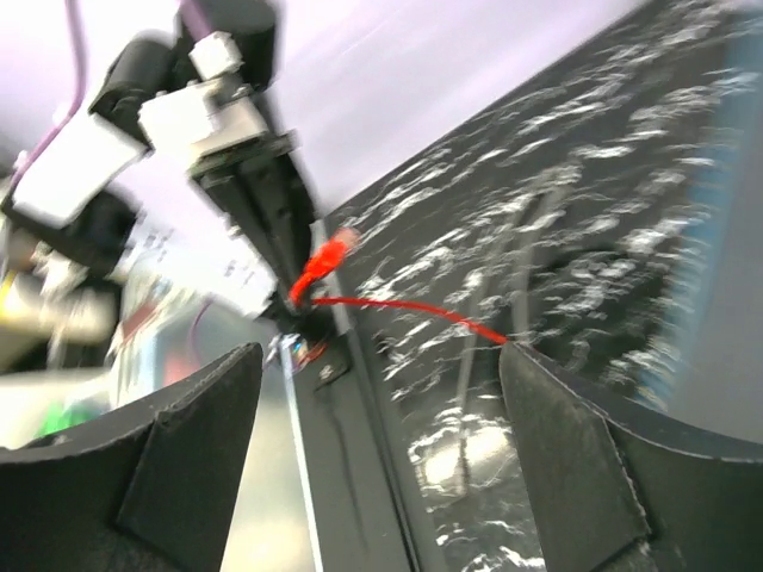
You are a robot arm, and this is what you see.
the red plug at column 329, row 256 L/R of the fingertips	Left
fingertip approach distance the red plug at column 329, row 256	12.5 cm
